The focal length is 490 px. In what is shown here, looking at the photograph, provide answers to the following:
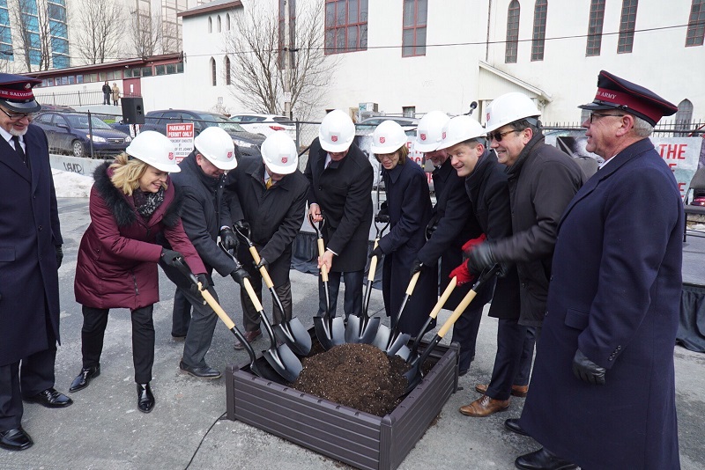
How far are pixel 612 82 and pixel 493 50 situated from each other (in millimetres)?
22703

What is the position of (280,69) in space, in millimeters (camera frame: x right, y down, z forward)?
(-3398, -7818, 23016)

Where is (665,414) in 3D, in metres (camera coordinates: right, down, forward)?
(1.39, 0.79, 2.15)

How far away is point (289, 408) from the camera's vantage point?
281cm

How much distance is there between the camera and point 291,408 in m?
2.80

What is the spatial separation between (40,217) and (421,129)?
2.63 metres

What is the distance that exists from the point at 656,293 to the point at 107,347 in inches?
163

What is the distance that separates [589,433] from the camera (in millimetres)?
2271

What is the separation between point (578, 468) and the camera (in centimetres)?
284

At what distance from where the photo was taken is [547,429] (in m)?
2.46

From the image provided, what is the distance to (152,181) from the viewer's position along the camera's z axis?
3076 mm

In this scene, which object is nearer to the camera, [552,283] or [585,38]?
[552,283]

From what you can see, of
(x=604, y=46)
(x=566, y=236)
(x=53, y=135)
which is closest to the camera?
(x=566, y=236)

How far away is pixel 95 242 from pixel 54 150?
45.9 feet

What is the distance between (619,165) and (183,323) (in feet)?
12.3

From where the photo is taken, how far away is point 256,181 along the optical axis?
4.05 m

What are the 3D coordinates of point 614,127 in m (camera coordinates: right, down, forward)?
(1.16, -0.48, 2.15)

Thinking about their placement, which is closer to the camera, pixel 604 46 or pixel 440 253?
pixel 440 253

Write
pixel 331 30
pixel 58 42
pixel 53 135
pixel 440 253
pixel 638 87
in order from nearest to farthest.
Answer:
pixel 638 87 < pixel 440 253 < pixel 53 135 < pixel 331 30 < pixel 58 42

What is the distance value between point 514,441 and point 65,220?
349 inches

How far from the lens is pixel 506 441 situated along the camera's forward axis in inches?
121

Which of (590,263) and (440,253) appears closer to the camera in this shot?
(590,263)

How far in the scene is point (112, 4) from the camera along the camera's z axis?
140 ft
